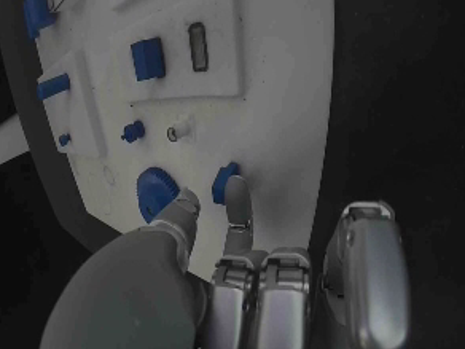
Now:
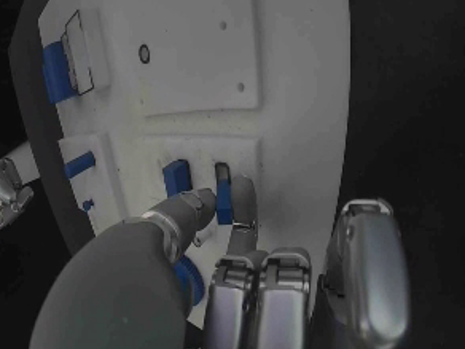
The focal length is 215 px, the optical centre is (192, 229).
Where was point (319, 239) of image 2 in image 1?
[317, 101]
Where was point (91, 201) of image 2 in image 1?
[68, 135]
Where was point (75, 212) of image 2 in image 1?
[56, 160]
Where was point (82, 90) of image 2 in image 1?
[57, 4]
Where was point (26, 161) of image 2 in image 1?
[15, 133]
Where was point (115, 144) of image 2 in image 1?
[90, 57]
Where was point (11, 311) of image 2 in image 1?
[3, 287]
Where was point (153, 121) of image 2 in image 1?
[126, 14]
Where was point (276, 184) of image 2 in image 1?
[259, 38]
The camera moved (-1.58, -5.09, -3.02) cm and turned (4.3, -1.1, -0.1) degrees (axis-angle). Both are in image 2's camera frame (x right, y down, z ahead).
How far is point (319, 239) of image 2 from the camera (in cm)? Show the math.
In image 1: (317, 101)
Lens distortion: too large to triangulate
Estimated depth: about 12.5 cm
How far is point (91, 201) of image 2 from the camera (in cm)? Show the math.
In image 1: (68, 135)
Lens distortion: too large to triangulate
Estimated depth: about 28.6 cm
